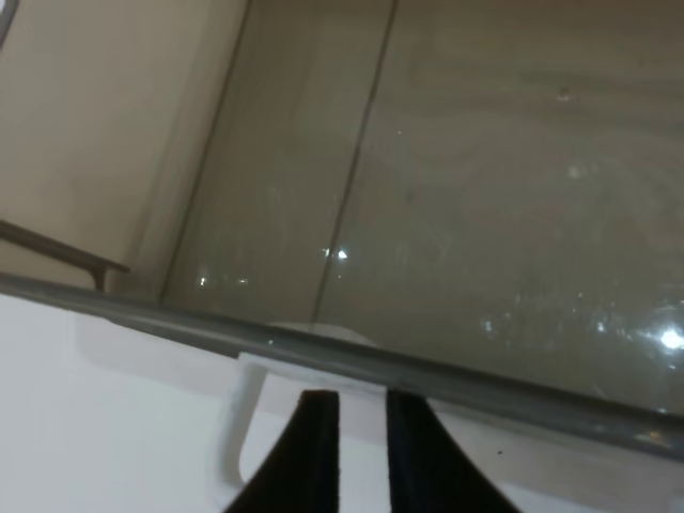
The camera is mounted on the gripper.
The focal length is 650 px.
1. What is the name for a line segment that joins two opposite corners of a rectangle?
A diagonal
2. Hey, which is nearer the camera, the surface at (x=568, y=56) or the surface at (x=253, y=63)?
surface at (x=568, y=56)
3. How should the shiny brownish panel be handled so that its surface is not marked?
Gently, without scraping it
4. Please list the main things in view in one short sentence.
A shiny brownish panel, a grey bar along its edge, a white surface with a rounded recessed shape, and two black gripper fingers are in view.
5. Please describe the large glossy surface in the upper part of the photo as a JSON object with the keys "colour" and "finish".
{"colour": "greyish brown", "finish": "shiny"}
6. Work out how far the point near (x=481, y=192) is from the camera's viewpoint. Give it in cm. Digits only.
22.0
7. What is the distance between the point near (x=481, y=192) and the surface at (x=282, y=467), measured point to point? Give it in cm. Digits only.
15.0
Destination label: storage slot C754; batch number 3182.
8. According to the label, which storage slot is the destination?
C754
